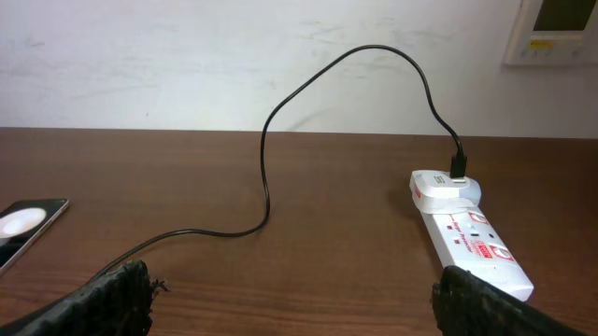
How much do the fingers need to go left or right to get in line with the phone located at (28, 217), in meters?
Left 0.340m
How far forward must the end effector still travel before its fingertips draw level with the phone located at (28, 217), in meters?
0.244m
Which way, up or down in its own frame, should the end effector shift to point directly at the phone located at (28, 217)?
Down
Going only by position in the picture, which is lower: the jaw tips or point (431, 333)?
Point (431, 333)
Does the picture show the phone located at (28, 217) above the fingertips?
Yes
